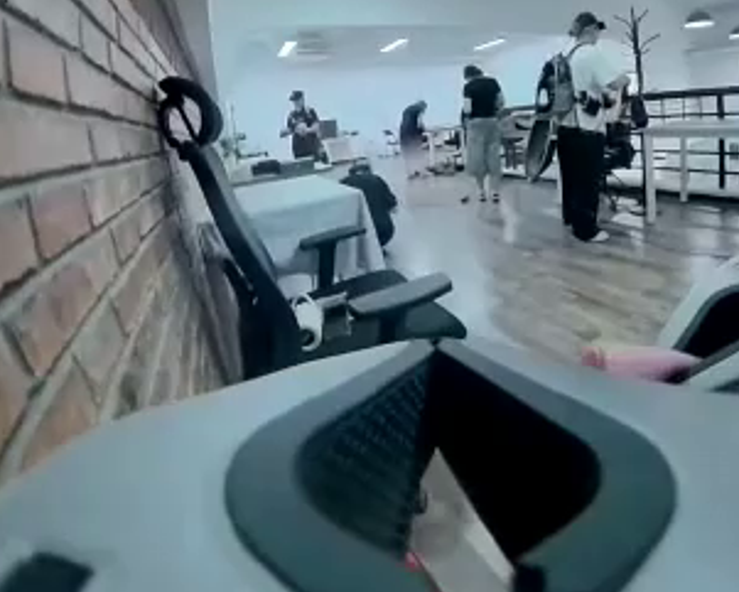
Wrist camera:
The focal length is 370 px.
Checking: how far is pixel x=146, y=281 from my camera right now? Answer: 0.522 m
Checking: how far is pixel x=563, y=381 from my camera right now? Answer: 0.088 m
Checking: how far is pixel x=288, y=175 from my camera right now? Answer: 2.298 m
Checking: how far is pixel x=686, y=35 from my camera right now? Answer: 3.238 m
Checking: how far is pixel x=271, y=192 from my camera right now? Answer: 1.568 m
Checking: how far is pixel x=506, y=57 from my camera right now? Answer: 4.091 m
